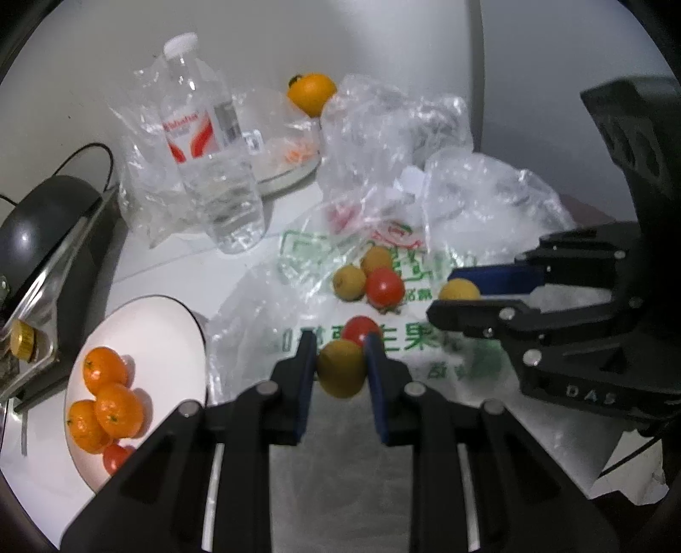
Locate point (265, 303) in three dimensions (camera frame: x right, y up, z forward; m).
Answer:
(-0.053, -0.020, 0.183)

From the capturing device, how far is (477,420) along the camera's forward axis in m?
0.064

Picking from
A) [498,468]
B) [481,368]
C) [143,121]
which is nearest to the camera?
[498,468]

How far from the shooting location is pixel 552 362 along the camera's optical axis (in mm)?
61

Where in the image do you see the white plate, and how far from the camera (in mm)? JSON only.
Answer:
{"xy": [170, 323], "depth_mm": 174}

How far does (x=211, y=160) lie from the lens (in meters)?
0.186

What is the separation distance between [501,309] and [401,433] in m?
0.070

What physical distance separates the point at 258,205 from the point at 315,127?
0.143m

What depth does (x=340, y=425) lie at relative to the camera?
133 mm

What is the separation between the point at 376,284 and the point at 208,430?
0.452 ft

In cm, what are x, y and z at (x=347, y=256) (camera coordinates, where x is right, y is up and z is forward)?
(0.7, 1.5, 21.1)

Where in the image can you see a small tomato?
(115, 458)

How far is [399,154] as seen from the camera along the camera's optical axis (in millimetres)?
207

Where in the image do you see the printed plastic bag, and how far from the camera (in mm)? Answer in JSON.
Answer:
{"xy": [409, 340], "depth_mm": 167}

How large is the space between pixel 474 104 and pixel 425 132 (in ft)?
2.347

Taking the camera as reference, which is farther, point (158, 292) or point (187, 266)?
point (187, 266)

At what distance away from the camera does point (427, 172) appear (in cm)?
19.9

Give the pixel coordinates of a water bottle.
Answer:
(209,145)

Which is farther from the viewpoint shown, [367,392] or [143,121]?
[143,121]

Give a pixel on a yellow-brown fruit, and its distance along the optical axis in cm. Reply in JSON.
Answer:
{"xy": [341, 369], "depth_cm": 10.5}

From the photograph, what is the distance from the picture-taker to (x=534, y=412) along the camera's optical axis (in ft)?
0.367

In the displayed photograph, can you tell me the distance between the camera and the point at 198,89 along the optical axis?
0.147 meters
